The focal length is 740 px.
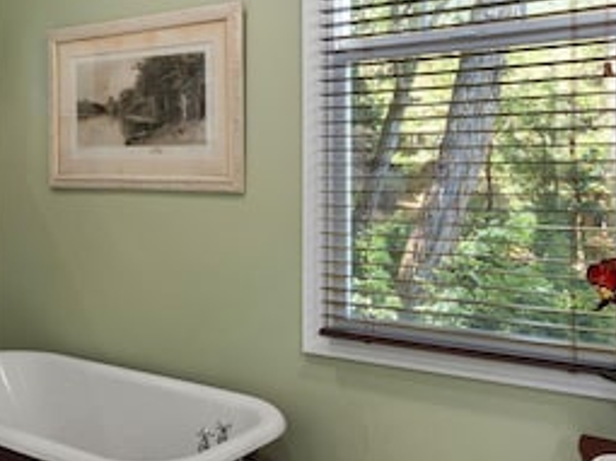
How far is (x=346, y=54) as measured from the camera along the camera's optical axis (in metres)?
2.33

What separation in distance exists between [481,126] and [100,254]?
156 centimetres

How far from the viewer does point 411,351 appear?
2.24m

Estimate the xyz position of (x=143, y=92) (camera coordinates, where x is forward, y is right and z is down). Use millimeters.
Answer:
(2709, -623, -520)

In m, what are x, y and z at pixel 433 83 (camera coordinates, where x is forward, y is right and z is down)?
(2.20, 0.36, -0.43)

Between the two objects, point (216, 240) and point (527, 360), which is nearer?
point (527, 360)

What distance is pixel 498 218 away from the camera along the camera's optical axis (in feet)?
7.01

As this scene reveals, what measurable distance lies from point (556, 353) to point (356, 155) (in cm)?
80

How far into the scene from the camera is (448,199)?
2.20 metres

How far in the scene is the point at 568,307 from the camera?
2066 mm

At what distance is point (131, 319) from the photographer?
2811 mm

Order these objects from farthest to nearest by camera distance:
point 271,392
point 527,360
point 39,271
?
point 39,271 → point 271,392 → point 527,360

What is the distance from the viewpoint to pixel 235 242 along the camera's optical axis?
101 inches

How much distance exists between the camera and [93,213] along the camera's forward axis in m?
2.90

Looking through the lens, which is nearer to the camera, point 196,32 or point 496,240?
point 496,240

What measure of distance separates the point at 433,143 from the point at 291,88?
1.68 ft

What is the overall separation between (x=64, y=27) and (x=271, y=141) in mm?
1128

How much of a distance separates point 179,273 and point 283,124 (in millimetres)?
687

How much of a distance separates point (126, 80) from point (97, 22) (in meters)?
0.29

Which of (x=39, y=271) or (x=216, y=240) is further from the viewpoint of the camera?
(x=39, y=271)

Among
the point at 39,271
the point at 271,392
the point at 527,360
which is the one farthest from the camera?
the point at 39,271

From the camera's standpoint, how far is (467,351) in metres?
2.15

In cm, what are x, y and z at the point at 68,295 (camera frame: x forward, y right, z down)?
(298, -100, 27)
